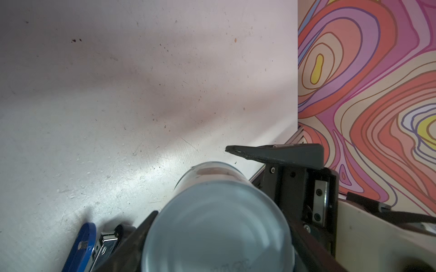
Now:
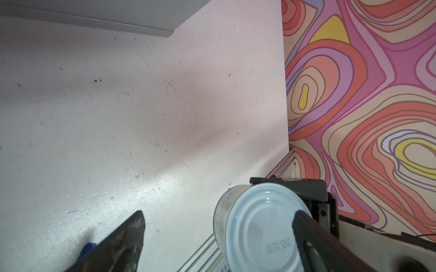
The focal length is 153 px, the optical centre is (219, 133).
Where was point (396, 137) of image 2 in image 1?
[422, 112]
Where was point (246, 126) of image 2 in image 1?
[254, 101]
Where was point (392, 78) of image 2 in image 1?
[426, 41]
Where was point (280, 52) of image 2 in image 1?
[293, 15]
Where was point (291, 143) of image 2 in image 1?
[300, 121]
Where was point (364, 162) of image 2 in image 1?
[380, 141]
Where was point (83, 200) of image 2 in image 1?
[75, 179]
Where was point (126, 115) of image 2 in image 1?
[116, 85]
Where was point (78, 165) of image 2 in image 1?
[65, 141]
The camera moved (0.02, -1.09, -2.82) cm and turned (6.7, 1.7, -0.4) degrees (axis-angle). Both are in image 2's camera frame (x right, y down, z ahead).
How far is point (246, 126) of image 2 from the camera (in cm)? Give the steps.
In image 1: (254, 101)
Lens distortion: small
Corrected for the turn = (254, 101) rotated by (-6.7, -1.7, 0.4) degrees = (249, 120)
Shift in y = 120 − 126 = -6 px, too small to triangulate
Estimated depth ≈ 42.4 cm
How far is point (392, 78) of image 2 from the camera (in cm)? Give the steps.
In image 1: (426, 41)
Lens distortion: small, but non-square pixels can throw off triangulation
Estimated depth ≈ 43.0 cm
